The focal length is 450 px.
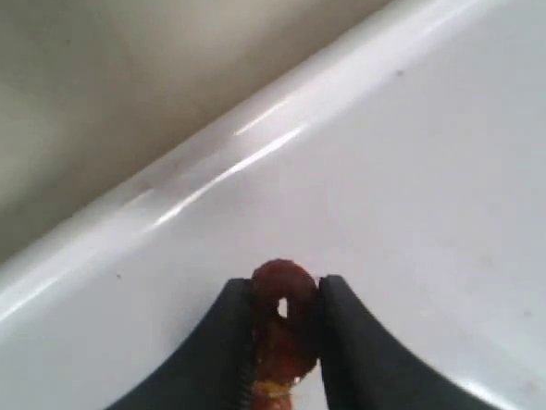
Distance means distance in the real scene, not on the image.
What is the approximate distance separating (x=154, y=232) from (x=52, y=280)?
3.3cm

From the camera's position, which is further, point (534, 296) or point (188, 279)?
point (534, 296)

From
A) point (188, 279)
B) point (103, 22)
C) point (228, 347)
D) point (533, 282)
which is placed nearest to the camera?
point (228, 347)

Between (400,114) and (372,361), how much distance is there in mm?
92

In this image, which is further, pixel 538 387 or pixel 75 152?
pixel 538 387

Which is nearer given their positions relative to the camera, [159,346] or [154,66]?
[154,66]

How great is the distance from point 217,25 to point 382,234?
3.41 inches

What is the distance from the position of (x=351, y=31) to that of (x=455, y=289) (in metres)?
0.099

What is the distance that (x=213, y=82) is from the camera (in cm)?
13.7

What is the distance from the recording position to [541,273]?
0.171 m

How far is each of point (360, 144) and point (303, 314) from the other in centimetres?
6.4

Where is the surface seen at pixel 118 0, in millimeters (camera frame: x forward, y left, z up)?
(128, 44, 58)

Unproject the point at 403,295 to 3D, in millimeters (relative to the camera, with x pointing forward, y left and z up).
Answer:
(165, -46, -32)

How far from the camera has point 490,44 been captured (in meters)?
0.146

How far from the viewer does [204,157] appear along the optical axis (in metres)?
0.138

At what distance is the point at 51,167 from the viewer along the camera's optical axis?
138 millimetres

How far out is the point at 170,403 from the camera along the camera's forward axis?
0.068 m

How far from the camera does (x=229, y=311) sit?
9.8cm

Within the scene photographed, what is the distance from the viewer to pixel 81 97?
0.134 metres

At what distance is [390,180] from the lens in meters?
0.153

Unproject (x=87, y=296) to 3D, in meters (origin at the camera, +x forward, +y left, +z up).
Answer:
(0.148, 0.059, -0.029)

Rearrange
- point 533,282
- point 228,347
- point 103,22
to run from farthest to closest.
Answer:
point 533,282 → point 103,22 → point 228,347

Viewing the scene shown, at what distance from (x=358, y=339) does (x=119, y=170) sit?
0.089 m
